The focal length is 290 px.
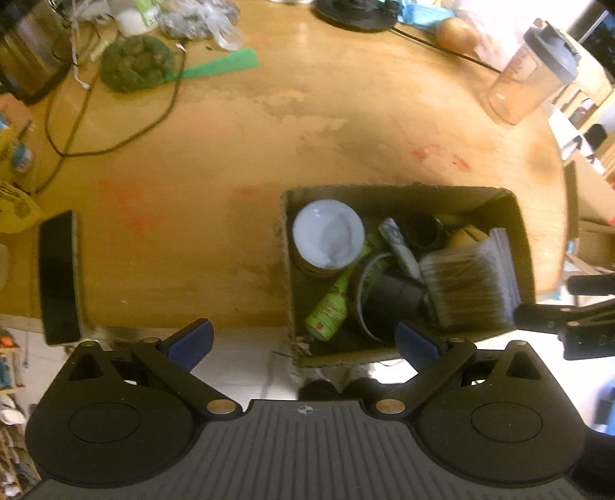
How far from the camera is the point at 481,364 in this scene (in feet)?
0.259

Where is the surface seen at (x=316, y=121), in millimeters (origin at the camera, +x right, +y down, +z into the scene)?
(13, -161, 313)

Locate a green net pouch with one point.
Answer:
(135,63)

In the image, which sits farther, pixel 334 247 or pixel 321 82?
pixel 321 82

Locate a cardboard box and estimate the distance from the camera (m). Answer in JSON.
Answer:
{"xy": [403, 192], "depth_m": 0.233}

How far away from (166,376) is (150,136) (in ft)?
1.070

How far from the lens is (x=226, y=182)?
11.39 inches

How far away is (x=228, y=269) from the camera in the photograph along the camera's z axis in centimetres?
27.2

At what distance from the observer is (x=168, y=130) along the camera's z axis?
29.8cm

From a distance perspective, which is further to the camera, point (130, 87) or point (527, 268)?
point (130, 87)

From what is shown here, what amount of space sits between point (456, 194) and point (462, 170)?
11.4cm

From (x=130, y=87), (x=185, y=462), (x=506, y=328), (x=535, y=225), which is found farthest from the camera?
(x=535, y=225)

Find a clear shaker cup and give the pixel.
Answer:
(534,85)

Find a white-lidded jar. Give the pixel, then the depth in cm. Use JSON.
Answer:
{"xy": [328, 234], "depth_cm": 21.6}

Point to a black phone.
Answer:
[57, 277]

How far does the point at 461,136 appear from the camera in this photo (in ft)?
1.083

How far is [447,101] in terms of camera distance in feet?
1.121

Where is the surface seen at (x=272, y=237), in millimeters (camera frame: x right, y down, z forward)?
(-32, -19, 281)

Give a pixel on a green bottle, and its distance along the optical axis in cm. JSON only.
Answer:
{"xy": [330, 307], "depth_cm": 22.1}

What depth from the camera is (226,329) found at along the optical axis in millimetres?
261

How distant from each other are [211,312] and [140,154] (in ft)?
0.687

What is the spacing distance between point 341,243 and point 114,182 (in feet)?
0.903

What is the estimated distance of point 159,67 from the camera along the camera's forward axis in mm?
291
